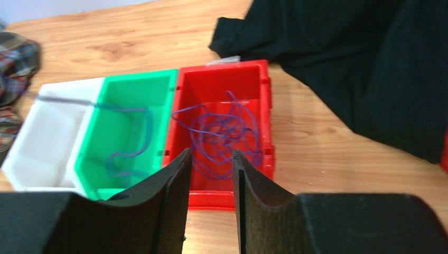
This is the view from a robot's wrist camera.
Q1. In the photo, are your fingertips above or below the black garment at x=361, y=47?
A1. Below

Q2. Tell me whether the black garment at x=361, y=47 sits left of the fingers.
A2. No

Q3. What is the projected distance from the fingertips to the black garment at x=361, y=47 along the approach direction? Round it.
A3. 0.21 meters

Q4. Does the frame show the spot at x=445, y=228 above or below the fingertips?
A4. Below

